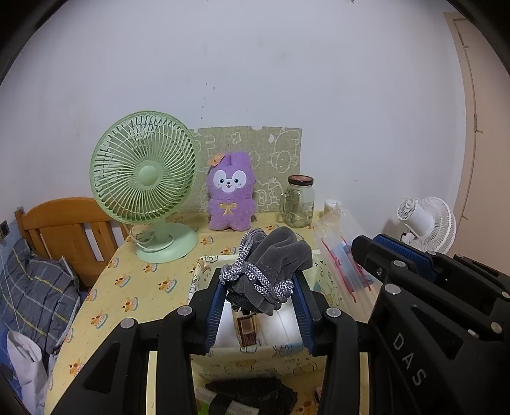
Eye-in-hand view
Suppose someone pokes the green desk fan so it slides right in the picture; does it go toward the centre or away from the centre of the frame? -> toward the centre
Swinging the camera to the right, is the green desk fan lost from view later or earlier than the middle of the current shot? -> earlier
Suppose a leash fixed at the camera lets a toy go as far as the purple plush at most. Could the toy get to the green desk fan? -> yes
